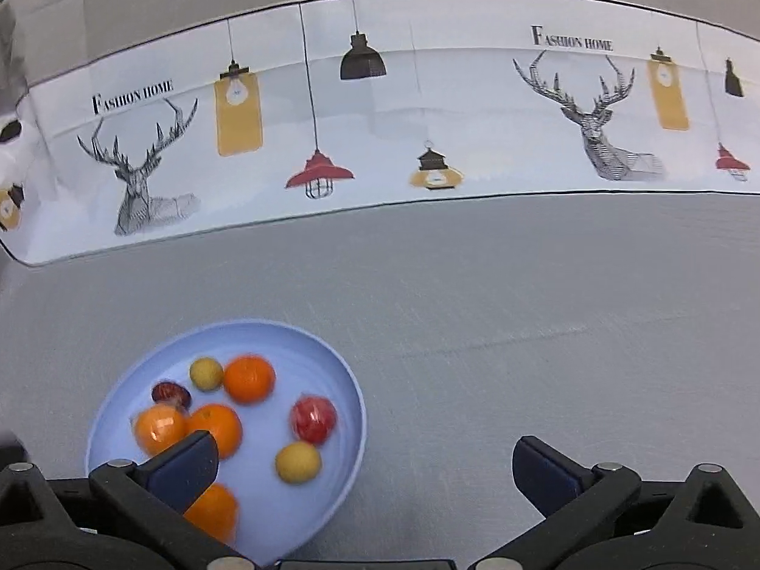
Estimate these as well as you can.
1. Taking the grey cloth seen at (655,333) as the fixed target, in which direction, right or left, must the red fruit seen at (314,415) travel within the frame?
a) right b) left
a) right
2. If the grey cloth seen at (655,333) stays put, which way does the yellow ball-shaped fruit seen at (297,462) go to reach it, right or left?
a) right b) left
a) right
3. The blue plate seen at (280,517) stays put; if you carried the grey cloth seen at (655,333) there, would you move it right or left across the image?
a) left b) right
a) left
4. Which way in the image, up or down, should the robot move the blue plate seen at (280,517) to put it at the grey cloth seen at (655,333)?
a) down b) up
b) up
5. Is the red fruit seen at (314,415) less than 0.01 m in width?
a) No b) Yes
a) No
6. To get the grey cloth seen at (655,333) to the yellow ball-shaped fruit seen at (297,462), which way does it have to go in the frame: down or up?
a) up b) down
b) down
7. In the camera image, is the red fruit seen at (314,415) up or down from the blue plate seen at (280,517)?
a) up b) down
a) up
